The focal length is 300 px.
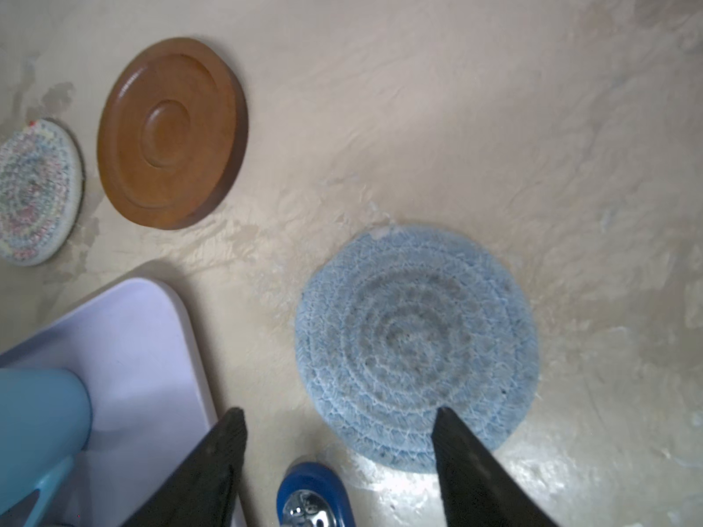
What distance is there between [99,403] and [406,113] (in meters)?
0.25

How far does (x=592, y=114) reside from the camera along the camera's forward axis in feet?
0.42

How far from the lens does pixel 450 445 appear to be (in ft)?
0.27

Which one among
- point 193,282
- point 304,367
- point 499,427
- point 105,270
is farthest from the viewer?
point 105,270

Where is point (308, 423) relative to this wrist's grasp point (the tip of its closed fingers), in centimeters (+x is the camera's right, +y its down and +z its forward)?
(-1.8, 2.9, 6.1)

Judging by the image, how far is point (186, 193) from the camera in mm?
170

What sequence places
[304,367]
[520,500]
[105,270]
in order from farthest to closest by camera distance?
[105,270] → [304,367] → [520,500]

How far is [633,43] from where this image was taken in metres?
0.12

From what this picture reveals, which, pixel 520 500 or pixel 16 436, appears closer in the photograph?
pixel 520 500

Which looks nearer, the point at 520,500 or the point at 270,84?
the point at 520,500

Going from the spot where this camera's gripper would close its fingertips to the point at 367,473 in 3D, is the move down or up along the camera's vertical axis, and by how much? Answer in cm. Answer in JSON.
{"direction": "down", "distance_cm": 4.7}

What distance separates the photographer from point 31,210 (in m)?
0.21

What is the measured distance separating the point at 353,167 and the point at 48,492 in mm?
243

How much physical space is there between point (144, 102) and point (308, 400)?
7.83 inches

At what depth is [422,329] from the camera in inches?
5.39

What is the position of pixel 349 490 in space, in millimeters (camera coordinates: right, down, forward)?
(-1, 105, 148)

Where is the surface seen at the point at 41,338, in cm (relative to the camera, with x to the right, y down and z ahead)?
(-22.0, 5.0, 20.1)

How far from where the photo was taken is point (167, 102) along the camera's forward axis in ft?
0.59

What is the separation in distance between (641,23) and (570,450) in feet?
0.54

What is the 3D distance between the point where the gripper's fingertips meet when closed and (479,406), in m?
0.07

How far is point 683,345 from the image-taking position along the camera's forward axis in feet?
0.39

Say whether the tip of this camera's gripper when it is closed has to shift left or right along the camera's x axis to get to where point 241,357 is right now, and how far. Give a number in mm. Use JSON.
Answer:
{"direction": "left", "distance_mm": 58}

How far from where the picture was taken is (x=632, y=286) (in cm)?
12.2

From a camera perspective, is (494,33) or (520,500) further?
(494,33)

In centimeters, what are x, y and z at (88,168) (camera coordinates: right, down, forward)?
(-19.2, -6.5, 20.7)

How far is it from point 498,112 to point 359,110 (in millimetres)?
65

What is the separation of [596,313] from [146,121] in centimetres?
26.0
